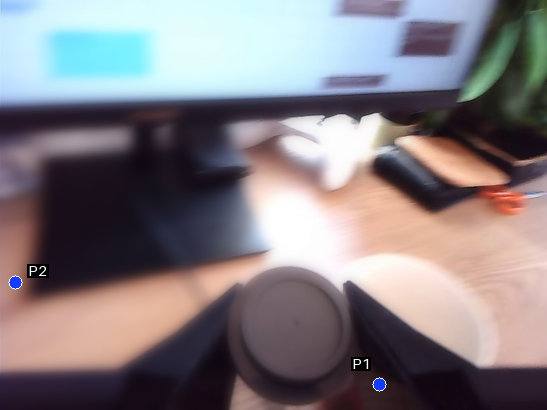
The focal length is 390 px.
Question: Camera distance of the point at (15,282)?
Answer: Approximately 29.7 cm.

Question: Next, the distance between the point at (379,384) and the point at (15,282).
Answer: Approximately 30.4 cm.

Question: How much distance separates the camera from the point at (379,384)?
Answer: Approximately 9.2 cm.

